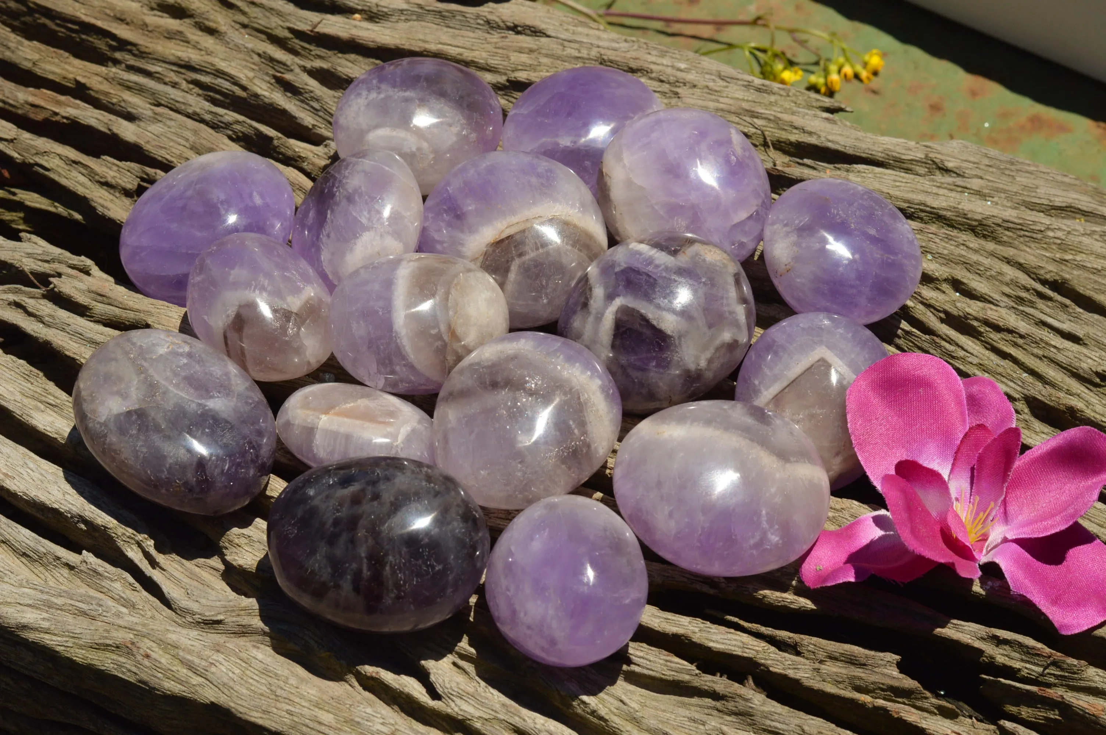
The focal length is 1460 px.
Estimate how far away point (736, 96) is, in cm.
46.1
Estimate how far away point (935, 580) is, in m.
0.35
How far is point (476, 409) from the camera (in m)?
0.35
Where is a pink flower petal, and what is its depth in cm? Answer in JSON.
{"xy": [862, 554], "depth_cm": 34.9}
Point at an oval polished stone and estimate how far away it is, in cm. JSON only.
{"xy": [377, 543], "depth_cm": 32.6}
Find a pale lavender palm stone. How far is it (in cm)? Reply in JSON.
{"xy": [722, 487], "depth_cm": 33.3}
